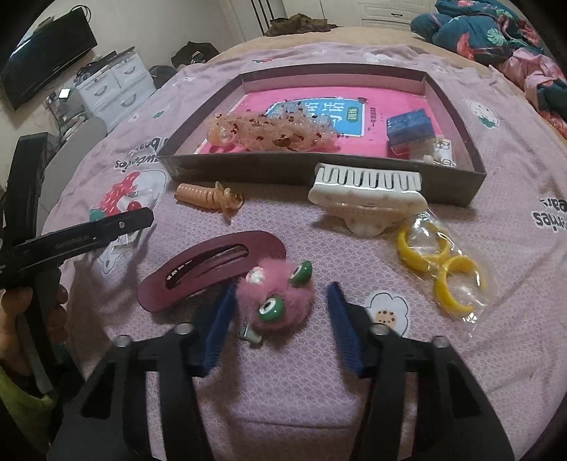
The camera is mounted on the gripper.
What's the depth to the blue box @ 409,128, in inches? 5.6 in, roughly.
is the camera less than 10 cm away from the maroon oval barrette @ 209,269 No
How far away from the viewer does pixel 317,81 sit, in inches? Its depth is about 10.8 in.
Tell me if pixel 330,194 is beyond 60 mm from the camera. Yes
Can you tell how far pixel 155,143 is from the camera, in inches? 11.1 in from the camera.
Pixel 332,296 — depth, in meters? Around 0.107 m.
